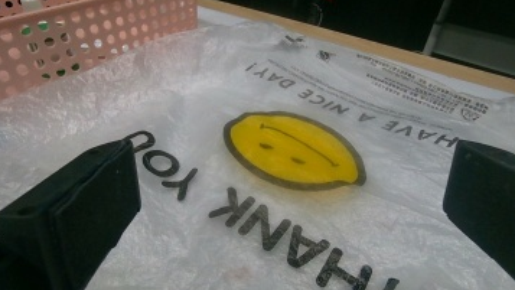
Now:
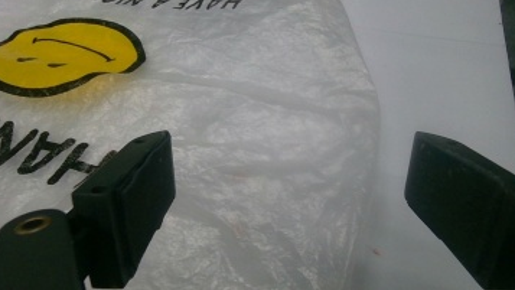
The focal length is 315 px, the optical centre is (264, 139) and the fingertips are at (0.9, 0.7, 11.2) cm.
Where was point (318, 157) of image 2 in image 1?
out of view
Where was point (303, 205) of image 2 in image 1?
out of view
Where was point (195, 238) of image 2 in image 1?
out of view
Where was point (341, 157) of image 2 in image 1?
out of view
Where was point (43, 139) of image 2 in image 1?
[298, 232]
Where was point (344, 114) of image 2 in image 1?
out of view
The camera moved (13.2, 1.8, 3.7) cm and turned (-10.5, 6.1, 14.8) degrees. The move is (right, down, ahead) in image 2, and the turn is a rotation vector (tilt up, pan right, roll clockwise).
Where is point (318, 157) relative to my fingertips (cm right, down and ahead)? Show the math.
Match in image 1: out of view, so can't triangulate
Depth ≈ 15.2 cm
Right of the camera = (x − centre x) × depth ÷ focal length = (318 − 264) × 15.2 ÷ 315 = 2.6 cm
Down from the camera = (y − centre y) × depth ÷ focal length = (157 − 139) × 15.2 ÷ 315 = 0.9 cm
Offset = (right, down, depth) − fingertips = (2.6, 0.9, 15.2) − (0.9, 0.7, 11.2) = (1.7, 0.2, 4.0) cm
Between the fingers? no
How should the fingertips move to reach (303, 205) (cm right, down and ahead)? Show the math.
Match in image 1: out of view, so can't triangulate
Depth ≈ 13.8 cm
Right of the camera = (x − centre x) × depth ÷ focal length = (303 − 264) × 13.8 ÷ 315 = 1.7 cm
Down from the camera = (y − centre y) × depth ÷ focal length = (205 − 139) × 13.8 ÷ 315 = 2.9 cm
Offset = (right, down, depth) − fingertips = (1.7, 2.9, 13.8) − (0.9, 0.7, 11.2) = (0.8, 2.2, 2.6) cm
Between the fingers? no
